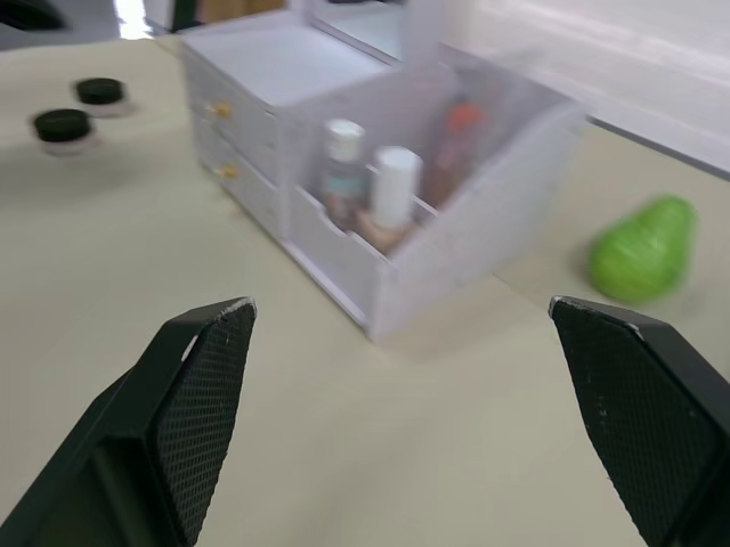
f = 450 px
farther item, the surface at (633,515) vs the surface at (577,131) = The surface at (577,131)
distance camera to the surface at (477,82) = 0.357 meters
3D dist the surface at (285,165) to the surface at (477,82) = 0.170 meters
the surface at (199,112) rearward offset from the surface at (285,165) = 0.076 meters
the surface at (554,285) z-depth = 0.367 meters
the surface at (462,127) to the surface at (554,285) dist = 0.148 meters
